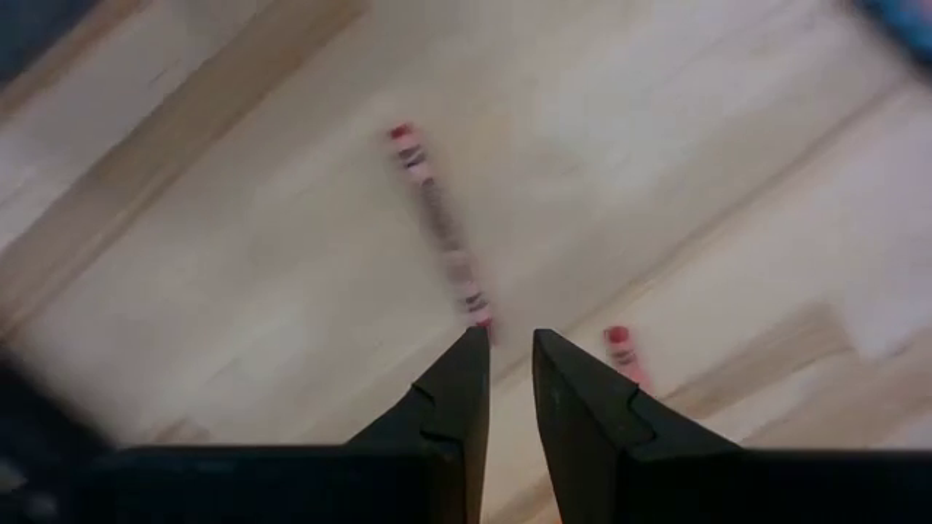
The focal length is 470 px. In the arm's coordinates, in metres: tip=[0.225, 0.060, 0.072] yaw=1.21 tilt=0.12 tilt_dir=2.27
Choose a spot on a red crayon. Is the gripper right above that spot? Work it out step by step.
Red crayon: pixel (440, 224)
Spot straight below the gripper: (484, 264)
Error right in the image ≈ -0.018 m
Error up in the image ≈ 0.016 m
Image right, in the arm's axes = (cos(yaw), sin(yaw)) = (cos(1.21), sin(1.21)) = (0.353, 0.936)
Image up, in the arm's axes = (-sin(yaw), cos(yaw)) = (-0.936, 0.353)
Move = error right × image right + error up × image up = -0.018 × (0.353, 0.936) + 0.016 × (-0.936, 0.353) = (-0.021, -0.011) m
New position = tip + move = (0.225, 0.060) + (-0.021, -0.011) = (0.204, 0.049) m
Length of the move = √((-0.021)² + (-0.011)²) = 0.024 m
Lined up (within 0.02 m)? 0.024 ≥ 0.02, so no
